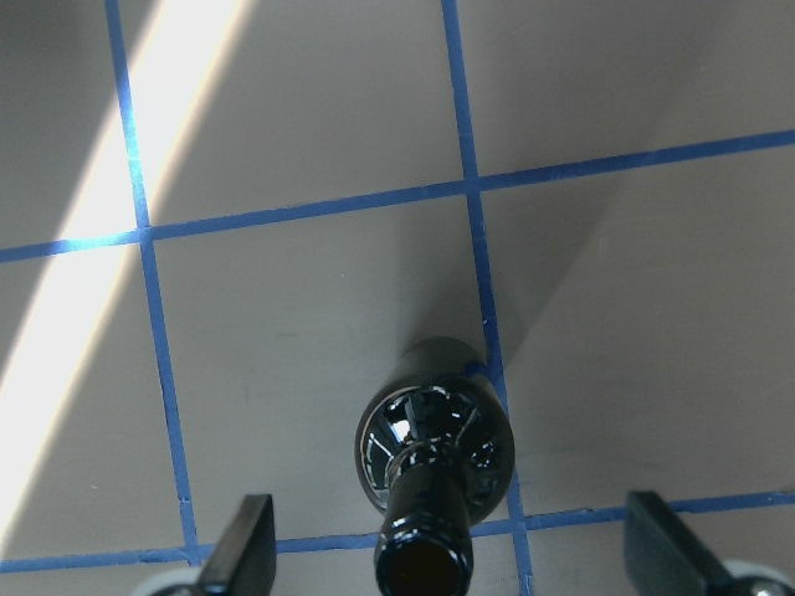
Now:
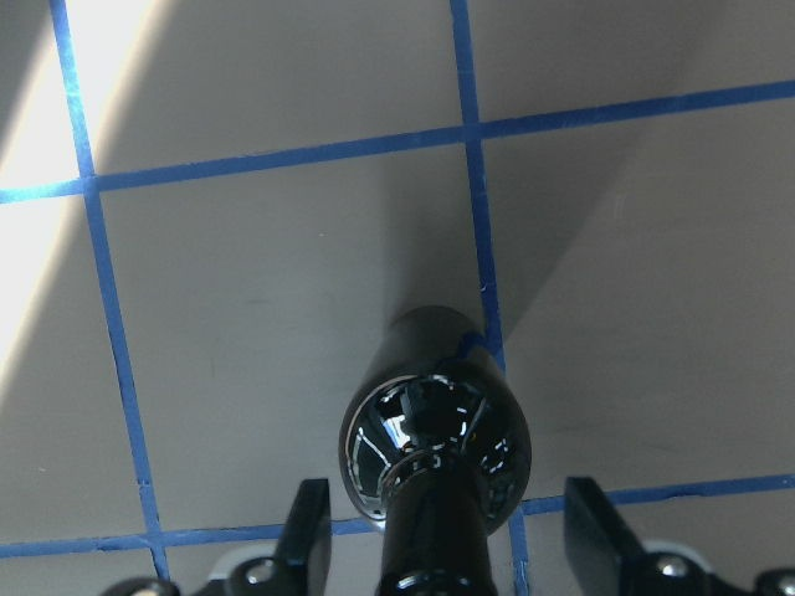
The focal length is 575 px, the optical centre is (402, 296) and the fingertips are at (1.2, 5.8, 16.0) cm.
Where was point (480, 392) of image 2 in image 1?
[472, 403]
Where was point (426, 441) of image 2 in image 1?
[425, 435]
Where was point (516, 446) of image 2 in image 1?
[500, 448]
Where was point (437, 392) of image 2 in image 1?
[436, 400]
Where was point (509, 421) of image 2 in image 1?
[496, 428]
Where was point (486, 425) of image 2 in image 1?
[476, 428]
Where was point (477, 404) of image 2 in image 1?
[469, 411]
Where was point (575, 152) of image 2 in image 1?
[563, 201]
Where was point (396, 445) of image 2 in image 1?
[400, 441]
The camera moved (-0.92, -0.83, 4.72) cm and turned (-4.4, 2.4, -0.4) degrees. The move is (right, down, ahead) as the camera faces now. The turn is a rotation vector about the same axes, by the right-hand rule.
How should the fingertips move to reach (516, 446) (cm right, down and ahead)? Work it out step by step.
In image 1: (500, 448)
Lens distortion: small
Without the rotation = (500, 448) rotated by (4.4, -2.4, 0.4) degrees = (473, 401)
Disparity in y = 401 − 446 = -45 px
Pixels from centre = 401 − 296 = 105 px
Depth = (focal length × move down − pixels from centre × move ahead) ÷ disparity = (575 × (-0.83) − 105 × 4.72) ÷ (-45) = (-477.25 − 495.6) ÷ (-45) = -972.85 ÷ (-45) = 21.6 cm
Right of the camera = (x − centre x) × depth ÷ focal length = (516 − 402) × 21.6 ÷ 575 = 4.3 cm
Down from the camera = (y − centre y) × depth ÷ focal length = (446 − 296) × 21.6 ÷ 575 = 5.6 cm
Offset = (right, down, depth) − fingertips = (4.3, 5.6, 21.6) − (1.2, 5.8, 16.0) = (3.1, -0.2, 5.6) cm
Between the fingers? no
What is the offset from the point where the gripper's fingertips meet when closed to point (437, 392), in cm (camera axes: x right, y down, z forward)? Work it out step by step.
In image 1: (436, 400)
Lens distortion: small
Without the rotation = (436, 400) rotated by (4.4, -2.4, 0.4) degrees = (411, 355)
Disparity in y = 355 − 392 = -37 px
Pixels from centre = 355 − 296 = 59 px
Depth = (focal length × move down − pixels from centre × move ahead) ÷ disparity = (575 × (-0.83) − 59 × 4.72) ÷ (-37) = (-477.25 − 278.48) ÷ (-37) = -755.73 ÷ (-37) = 20.4 cm
Right of the camera = (x − centre x) × depth ÷ focal length = (437 − 402) × 20.4 ÷ 575 = 1.2 cm
Down from the camera = (y − centre y) × depth ÷ focal length = (392 − 296) × 20.4 ÷ 575 = 3.4 cm
Offset = (right, down, depth) − fingertips = (1.2, 3.4, 20.4) − (1.2, 5.8, 16.0) = (0.0, -2.4, 4.4) cm
Between the fingers? no
